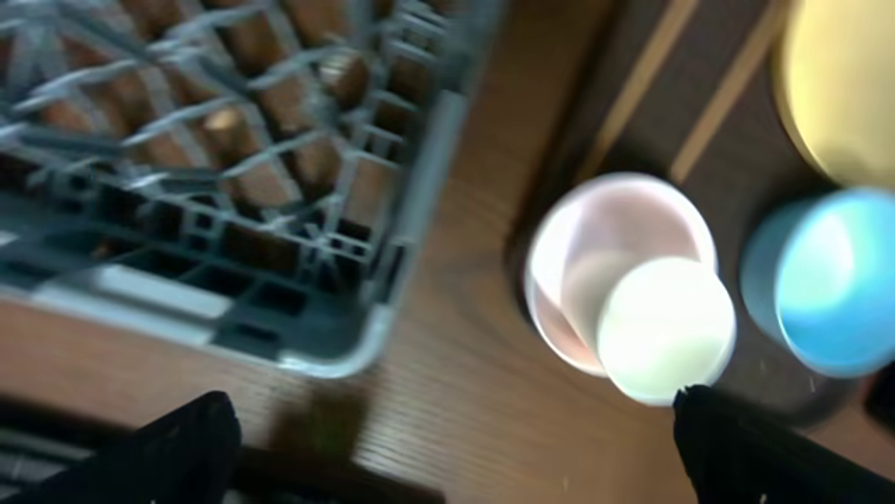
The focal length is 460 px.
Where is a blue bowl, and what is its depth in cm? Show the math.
Pixel: (818, 256)
Edge pixels: (817, 199), (817, 370)
Apparent size = 370 - 199 = 171 px
Real size ≈ 11.5 cm
Distance = focal length × real size / apparent size = 460 × 11.5 / 171 = 30.9 cm
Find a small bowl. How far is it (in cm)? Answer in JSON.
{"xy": [625, 212], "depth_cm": 28.7}
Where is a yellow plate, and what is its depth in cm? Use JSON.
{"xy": [836, 51], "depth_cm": 31.1}
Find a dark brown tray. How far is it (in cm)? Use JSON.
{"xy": [673, 118], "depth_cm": 30.4}
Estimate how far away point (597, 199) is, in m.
0.275
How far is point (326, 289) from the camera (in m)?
0.284
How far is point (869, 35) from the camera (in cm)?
31.2
